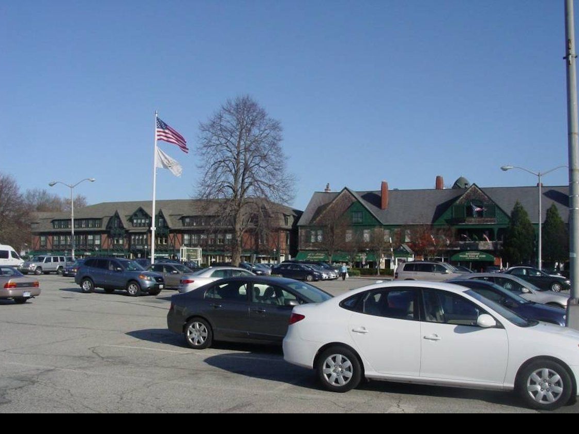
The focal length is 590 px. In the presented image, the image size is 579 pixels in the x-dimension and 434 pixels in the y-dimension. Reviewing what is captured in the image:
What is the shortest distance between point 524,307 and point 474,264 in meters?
63.2

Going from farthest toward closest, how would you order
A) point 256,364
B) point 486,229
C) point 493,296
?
1. point 486,229
2. point 493,296
3. point 256,364

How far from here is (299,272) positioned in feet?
161

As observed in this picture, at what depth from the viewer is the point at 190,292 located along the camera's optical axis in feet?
40.7

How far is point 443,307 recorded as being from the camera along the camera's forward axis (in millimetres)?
7910

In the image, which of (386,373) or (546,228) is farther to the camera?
(546,228)

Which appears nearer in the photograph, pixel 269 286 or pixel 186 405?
pixel 186 405

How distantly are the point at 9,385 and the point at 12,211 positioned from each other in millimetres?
76188

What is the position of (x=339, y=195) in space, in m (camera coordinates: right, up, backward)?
(6.76, 2.91, -79.23)

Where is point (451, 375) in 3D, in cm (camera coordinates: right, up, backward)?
(211, -208, -762)

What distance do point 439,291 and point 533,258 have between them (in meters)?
65.8

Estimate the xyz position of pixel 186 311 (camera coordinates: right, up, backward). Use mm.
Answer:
(-2124, -1964, -12154)

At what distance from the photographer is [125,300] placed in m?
24.9

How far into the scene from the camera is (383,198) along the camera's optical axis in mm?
79276

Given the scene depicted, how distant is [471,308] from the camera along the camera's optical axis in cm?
782

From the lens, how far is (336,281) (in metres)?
50.3

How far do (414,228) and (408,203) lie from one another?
9155 mm

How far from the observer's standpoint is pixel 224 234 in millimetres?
62911

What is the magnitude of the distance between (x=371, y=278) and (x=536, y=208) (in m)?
26.9

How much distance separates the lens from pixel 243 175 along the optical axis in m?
55.7

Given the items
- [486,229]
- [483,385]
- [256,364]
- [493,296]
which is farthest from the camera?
[486,229]

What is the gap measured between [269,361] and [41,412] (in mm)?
4555

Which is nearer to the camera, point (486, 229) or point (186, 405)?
point (186, 405)
